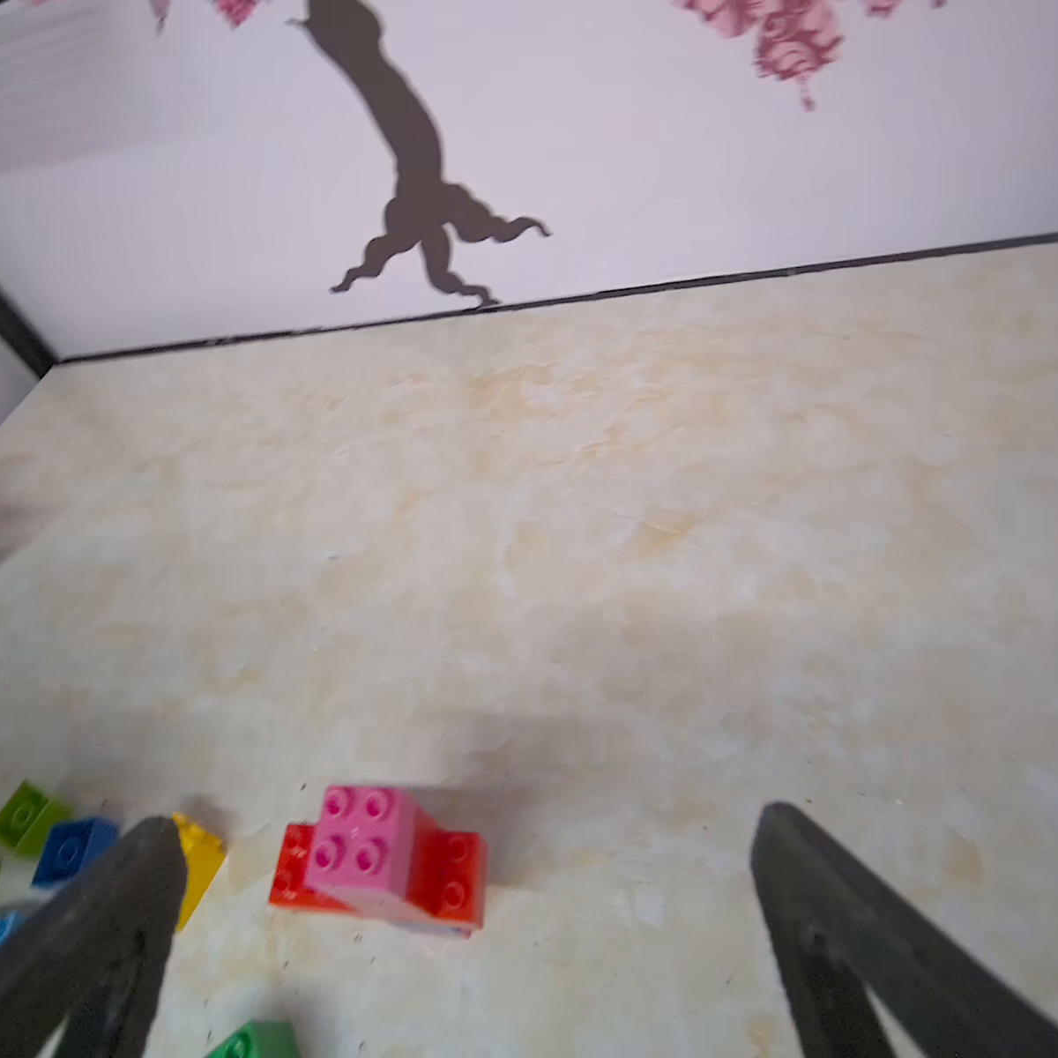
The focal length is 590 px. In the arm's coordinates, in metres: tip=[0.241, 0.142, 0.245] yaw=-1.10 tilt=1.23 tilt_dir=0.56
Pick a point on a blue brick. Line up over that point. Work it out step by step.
Blue brick: at (81, 839)
Where the gripper would land: (595, 1012)
Gap right in the picture ≈ -0.291 m
Gap up in the picture ≈ 0.077 m
Picture right, in the arm's axes = (cos(yaw), sin(yaw)) = (cos(-1.10), sin(-1.10)) = (0.454, -0.891)
Picture up, in the arm's axes = (-sin(yaw), cos(yaw)) = (0.891, 0.454)
Move = gap right × picture right + gap up × picture up = -0.291 × (0.454, -0.891) + 0.077 × (0.891, 0.454) = (-0.064, 0.294) m
New position = tip + move = (0.241, 0.142) + (-0.064, 0.294) = (0.177, 0.436) m
Distance to move = √((-0.064)² + 0.294²) = 0.301 m
Lined up before the move (within 0.02 m)? 0.301 ≥ 0.02, so no
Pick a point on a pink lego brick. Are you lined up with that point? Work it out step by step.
Pink lego brick: at (376, 831)
Where the gripper would land: (595, 1012)
Gap right in the picture ≈ -0.064 m
Gap up in the picture ≈ 0.039 m
Picture right, in the arm's axes = (cos(yaw), sin(yaw)) = (cos(-1.10), sin(-1.10)) = (0.454, -0.891)
Picture up, in the arm's axes = (-sin(yaw), cos(yaw)) = (0.891, 0.454)
Move = gap right × picture right + gap up × picture up = -0.064 × (0.454, -0.891) + 0.039 × (0.891, 0.454) = (0.006, 0.075) m
New position = tip + move = (0.241, 0.142) + (0.006, 0.075) = (0.247, 0.217) m
Distance to move = √(0.006² + 0.075²) = 0.075 m
Lined up (within 0.02 m)? 0.075 ≥ 0.02, so no
